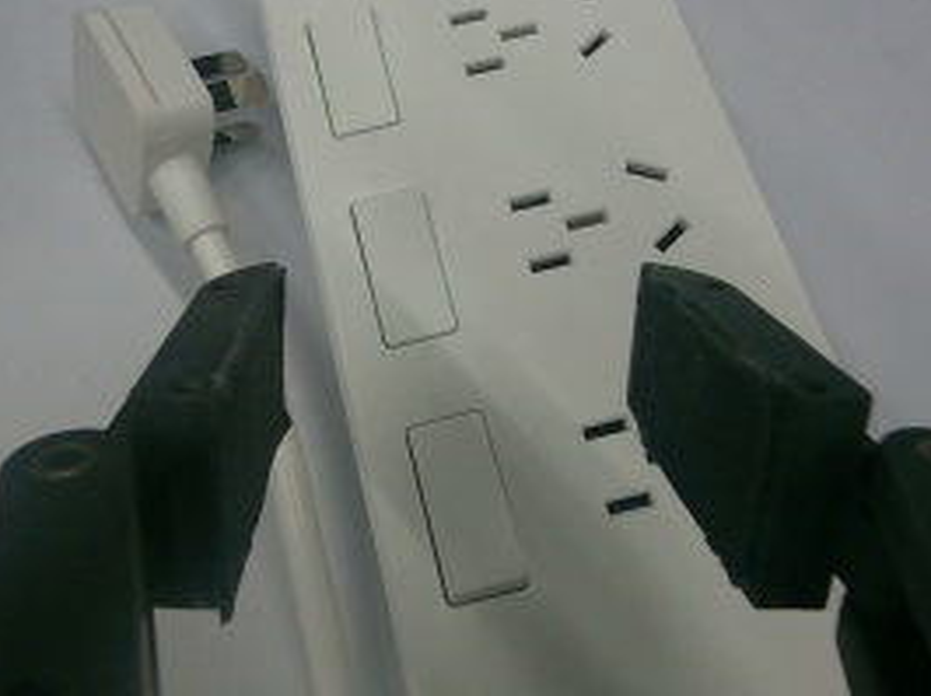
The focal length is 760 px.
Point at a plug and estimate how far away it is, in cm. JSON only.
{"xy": [152, 92], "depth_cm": 14.5}
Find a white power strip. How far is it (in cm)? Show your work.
Pixel: (519, 159)
Edge pixels: (333, 347), (781, 251)
Size in pixels = sqrt((781 - 333)**2 + (347 - 251)**2) = 458 px
Physical size ~ 8.3 cm
Depth = focal length * physical size / size in pixels = 760 * 8.3 / 458 = 13.8 cm
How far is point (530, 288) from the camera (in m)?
0.138
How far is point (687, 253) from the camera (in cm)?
13.8
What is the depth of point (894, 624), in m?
0.062
